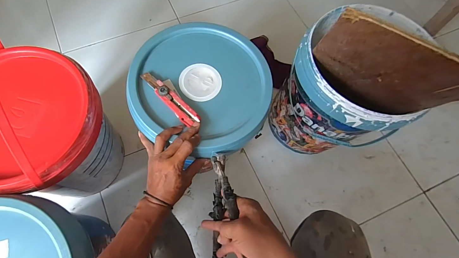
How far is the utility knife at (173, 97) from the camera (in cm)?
49.2
